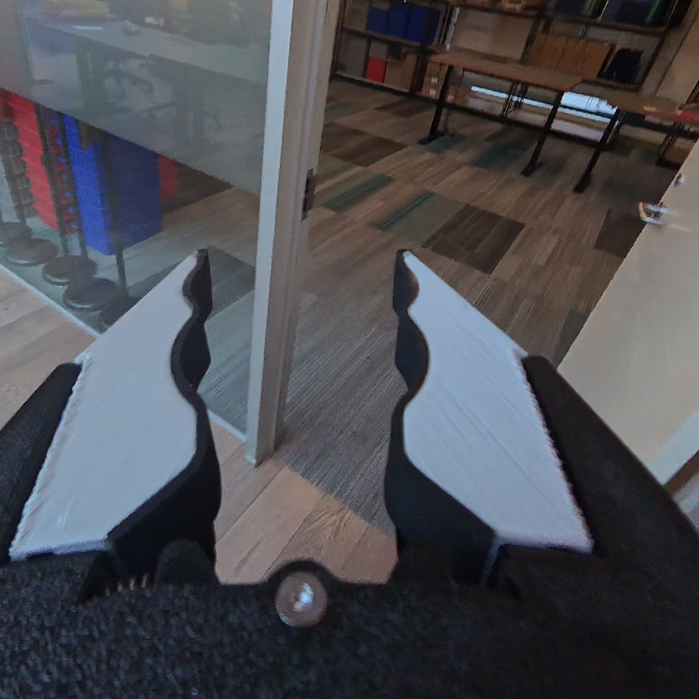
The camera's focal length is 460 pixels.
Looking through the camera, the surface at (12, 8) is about 1145 millimeters away.
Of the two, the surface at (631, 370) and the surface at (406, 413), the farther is the surface at (631, 370).
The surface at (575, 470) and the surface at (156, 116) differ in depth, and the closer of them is the surface at (575, 470).
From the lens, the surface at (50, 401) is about 79 millimeters away.
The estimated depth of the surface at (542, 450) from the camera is 79 millimeters.
